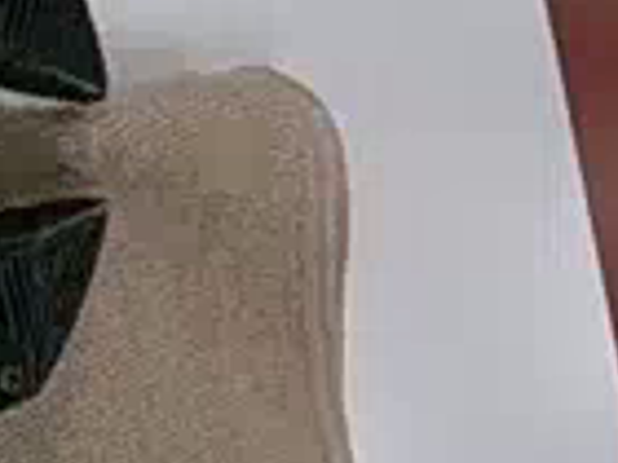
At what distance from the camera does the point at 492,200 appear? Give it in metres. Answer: 0.387 metres.
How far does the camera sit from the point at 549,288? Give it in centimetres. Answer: 41.4 centimetres.
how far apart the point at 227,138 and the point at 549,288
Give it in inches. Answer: 7.7 inches.
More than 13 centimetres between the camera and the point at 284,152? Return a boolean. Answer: True
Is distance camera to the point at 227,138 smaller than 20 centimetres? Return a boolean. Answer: False
